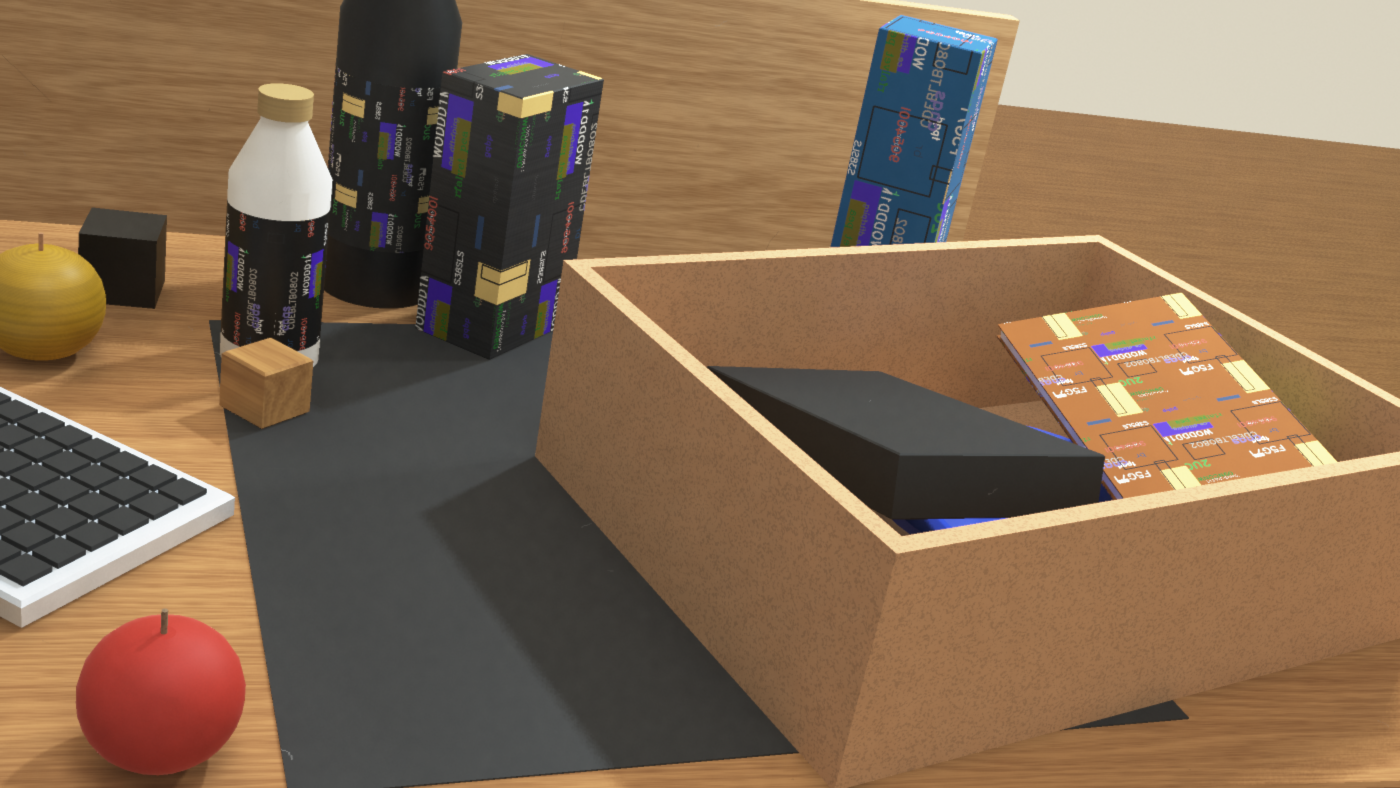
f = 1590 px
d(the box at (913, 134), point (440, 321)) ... 36.0 centimeters
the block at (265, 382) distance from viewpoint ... 86.1 centimeters
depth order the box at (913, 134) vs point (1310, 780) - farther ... the box at (913, 134)
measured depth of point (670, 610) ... 78.3 centimeters
